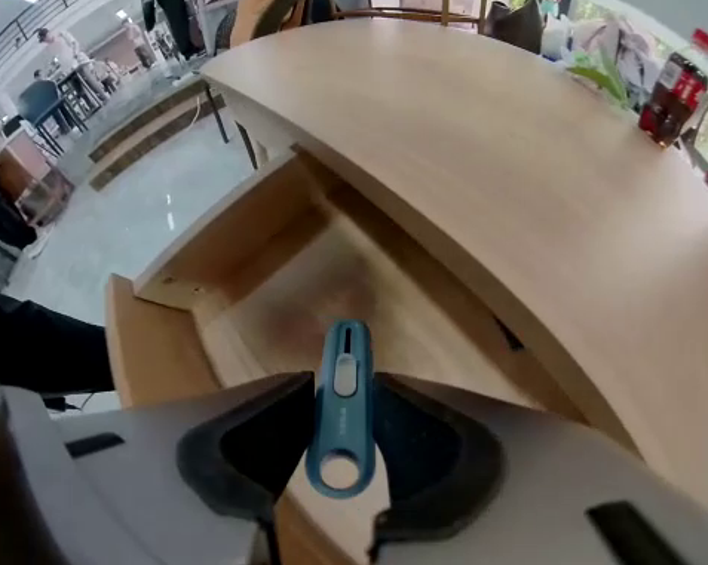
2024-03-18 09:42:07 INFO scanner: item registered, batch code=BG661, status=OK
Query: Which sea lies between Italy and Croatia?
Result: The Adriatic Sea
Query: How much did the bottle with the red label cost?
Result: Can't tell from the photo
Query: Estimate the distance from the camera to the surface at (503,248).
Result: 72mm
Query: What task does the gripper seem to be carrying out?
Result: It seems to be putting a small blue cutter into an open drawer or taking it out.
Query: Which is nearer in depth, the bare drawer at (302,283) or the blue utility knife at (342,404)?
Result: The blue utility knife
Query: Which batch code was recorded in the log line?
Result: The log line recorded batch code BG661.
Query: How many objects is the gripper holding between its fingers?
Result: Just one
